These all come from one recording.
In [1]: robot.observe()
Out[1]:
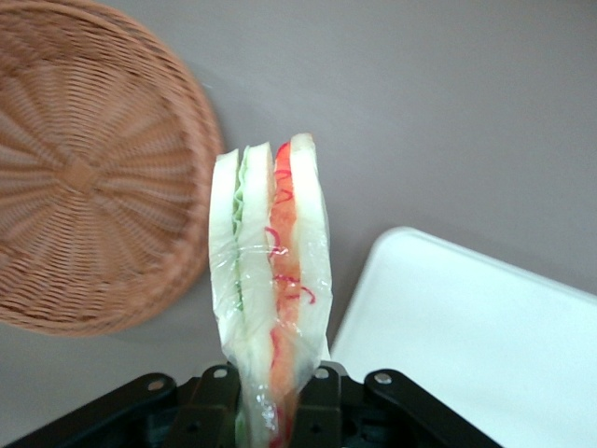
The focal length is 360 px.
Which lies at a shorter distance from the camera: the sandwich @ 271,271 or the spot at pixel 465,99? the sandwich @ 271,271
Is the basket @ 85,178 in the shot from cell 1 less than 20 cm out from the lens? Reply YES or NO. NO
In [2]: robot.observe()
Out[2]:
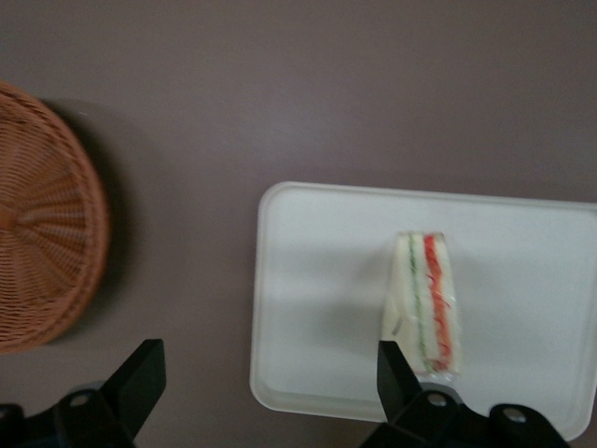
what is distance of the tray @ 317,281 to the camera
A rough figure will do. 41 cm
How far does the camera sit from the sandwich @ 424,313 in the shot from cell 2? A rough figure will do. 36 cm
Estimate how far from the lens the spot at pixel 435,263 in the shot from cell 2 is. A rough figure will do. 37 cm
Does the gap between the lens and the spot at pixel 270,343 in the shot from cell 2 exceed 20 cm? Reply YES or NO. YES
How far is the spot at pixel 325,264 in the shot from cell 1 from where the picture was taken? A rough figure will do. 15 cm
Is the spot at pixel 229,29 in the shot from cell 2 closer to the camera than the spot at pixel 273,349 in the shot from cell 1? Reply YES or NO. NO
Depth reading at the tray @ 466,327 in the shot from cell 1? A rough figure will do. 40 cm
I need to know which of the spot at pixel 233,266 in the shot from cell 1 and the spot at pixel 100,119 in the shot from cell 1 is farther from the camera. the spot at pixel 100,119 in the shot from cell 1
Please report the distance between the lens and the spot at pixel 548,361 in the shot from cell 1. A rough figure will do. 41 cm
